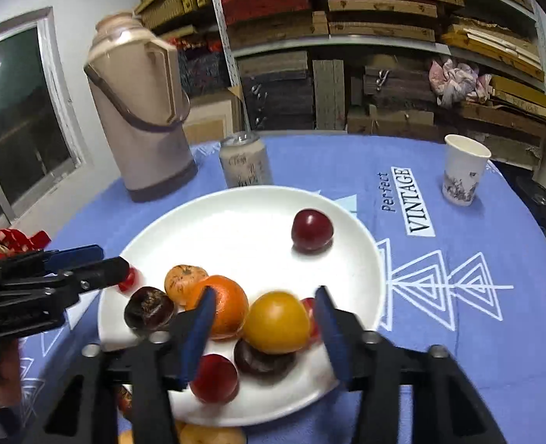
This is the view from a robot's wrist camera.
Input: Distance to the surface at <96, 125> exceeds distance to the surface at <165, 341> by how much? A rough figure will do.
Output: 958 mm
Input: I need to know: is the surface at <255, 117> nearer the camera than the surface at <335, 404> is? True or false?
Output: false
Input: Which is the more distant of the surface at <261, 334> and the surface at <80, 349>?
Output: the surface at <80, 349>
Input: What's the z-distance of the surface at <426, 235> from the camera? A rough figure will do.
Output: 229 mm
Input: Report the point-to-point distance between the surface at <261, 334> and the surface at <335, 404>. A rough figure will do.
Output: 79 mm
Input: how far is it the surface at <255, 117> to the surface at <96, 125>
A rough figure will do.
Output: 962 mm
